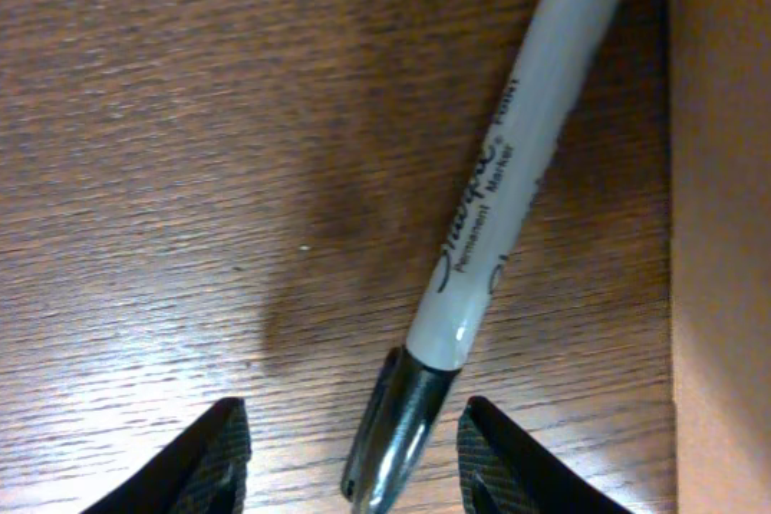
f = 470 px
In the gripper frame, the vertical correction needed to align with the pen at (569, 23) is seventy-three millimetres up.
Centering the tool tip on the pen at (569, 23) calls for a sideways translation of thirty-four millimetres to the right.
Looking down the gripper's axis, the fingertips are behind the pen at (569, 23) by twelve millimetres.
